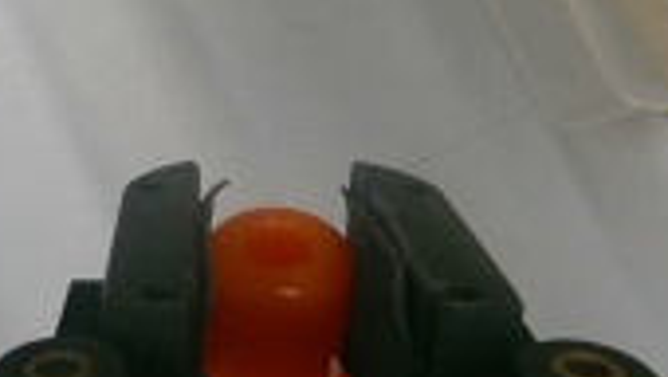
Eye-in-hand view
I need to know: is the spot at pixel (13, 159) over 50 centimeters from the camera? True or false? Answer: False.
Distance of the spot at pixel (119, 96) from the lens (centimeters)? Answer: 30.0 centimeters.
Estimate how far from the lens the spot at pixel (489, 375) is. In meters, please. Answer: Maybe 0.078 meters.
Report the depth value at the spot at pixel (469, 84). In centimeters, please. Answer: 31.5 centimeters, roughly.
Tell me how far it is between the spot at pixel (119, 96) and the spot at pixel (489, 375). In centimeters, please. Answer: Somewhere around 24.5 centimeters.
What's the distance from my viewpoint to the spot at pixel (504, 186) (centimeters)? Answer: Looks like 31.3 centimeters.
